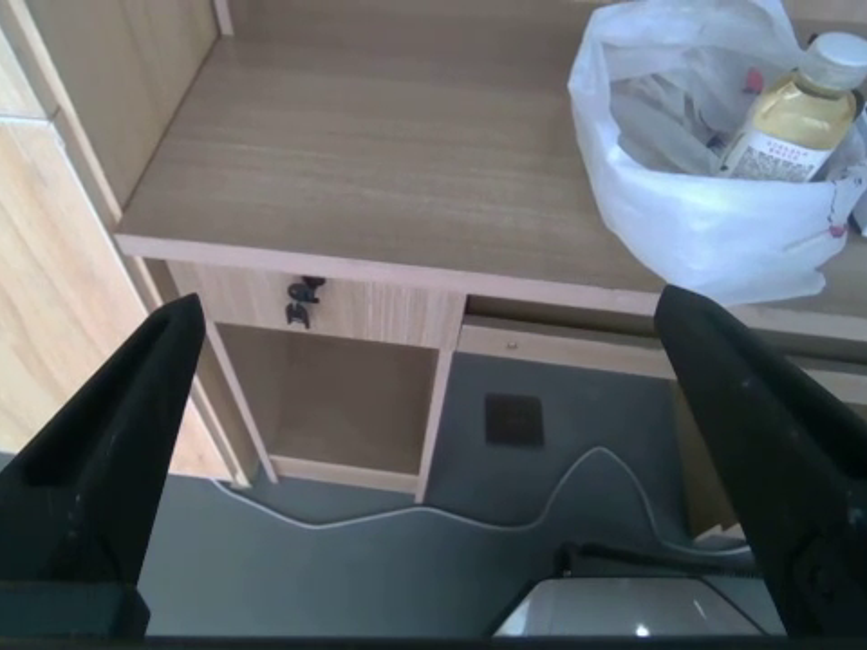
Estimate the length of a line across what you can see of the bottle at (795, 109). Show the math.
Actual size: about 6.0 cm
Opposite edges: (765, 91), (842, 137)
Size in the image = sqrt((842 - 765)^2 + (137 - 91)^2) = 90 px
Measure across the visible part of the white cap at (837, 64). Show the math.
Actual size: about 3.8 cm
Opposite edges: (826, 87), (852, 35)
Size in the image = sqrt((852 - 826)^2 + (87 - 35)^2) = 58 px
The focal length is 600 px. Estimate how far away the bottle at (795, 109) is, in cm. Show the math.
Distance from the camera = focal length * actual size / size in the image = 600 * 6.0 / 90 = 40.0 cm
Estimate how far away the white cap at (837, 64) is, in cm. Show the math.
Distance from the camera = focal length * actual size / size in the image = 600 * 3.8 / 58 = 39.3 cm
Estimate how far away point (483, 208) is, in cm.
54.0
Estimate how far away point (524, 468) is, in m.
1.133
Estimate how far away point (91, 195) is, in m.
0.500
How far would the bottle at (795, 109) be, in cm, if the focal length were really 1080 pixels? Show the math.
Distance from the camera = focal length * actual size / size in the image = 1080 * 6.0 / 90 = 72.0 cm
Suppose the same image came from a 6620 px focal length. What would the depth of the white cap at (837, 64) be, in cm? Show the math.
Distance from the camera = focal length * actual size / size in the image = 6620 * 3.8 / 58 = 433.7 cm
